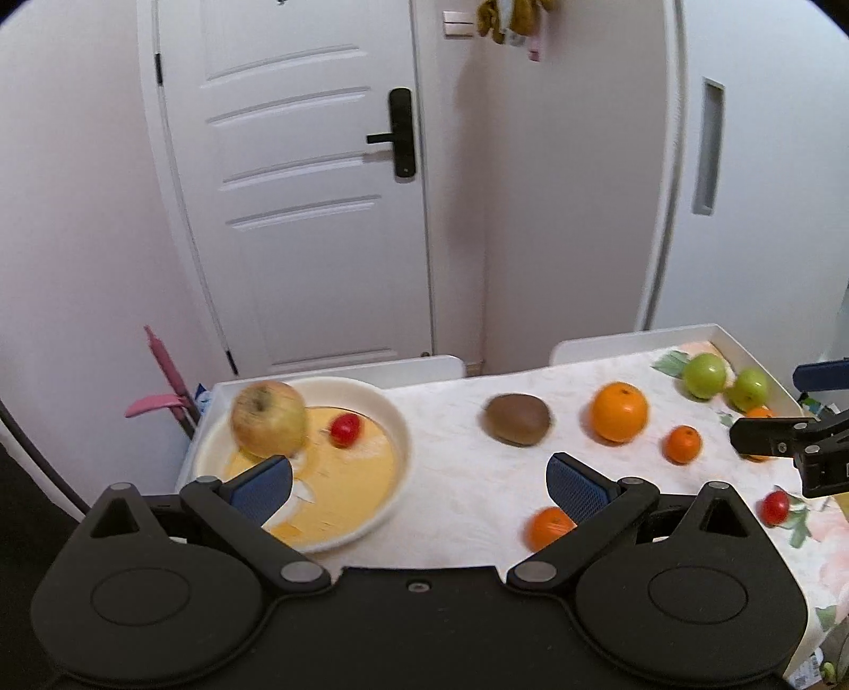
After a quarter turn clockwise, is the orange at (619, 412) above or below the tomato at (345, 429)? below
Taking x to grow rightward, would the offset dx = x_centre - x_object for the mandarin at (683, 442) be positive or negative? negative
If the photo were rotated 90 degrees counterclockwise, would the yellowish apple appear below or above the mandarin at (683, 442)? below
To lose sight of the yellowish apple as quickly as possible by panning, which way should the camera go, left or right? right
